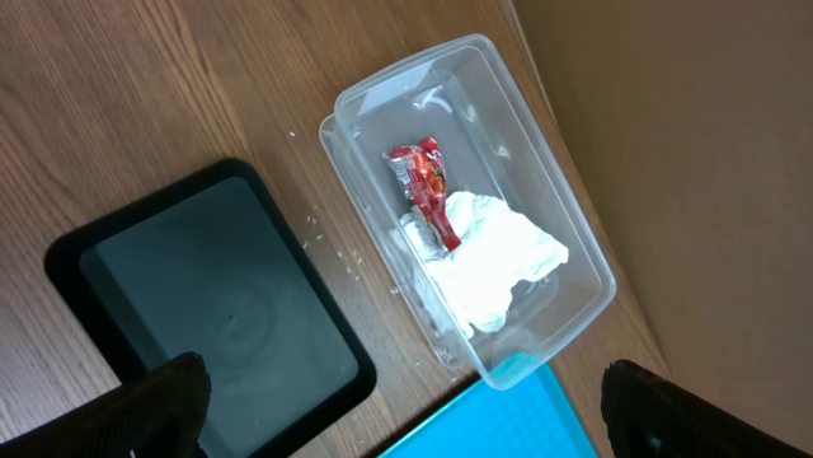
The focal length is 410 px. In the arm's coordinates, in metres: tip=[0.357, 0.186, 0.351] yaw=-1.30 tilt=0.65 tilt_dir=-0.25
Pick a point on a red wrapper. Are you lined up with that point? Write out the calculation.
Red wrapper: pixel (416, 159)
Where the gripper would land, going straight down: (283, 292)
Error right in the image ≈ 0.137 m
Error up in the image ≈ 0.150 m
Image right, in the arm's axes = (cos(yaw), sin(yaw)) = (cos(-1.30), sin(-1.30)) = (0.267, -0.964)
Image up, in the arm's axes = (-sin(yaw), cos(yaw)) = (0.964, 0.267)
Move = error right × image right + error up × image up = 0.137 × (0.267, -0.964) + 0.150 × (0.964, 0.267) = (0.181, -0.092) m
New position = tip + move = (0.357, 0.186) + (0.181, -0.092) = (0.538, 0.094) m
Length of the move = √(0.181² + (-0.092)²) = 0.203 m
Lined up (within 0.02 m)? 0.203 ≥ 0.02, so no
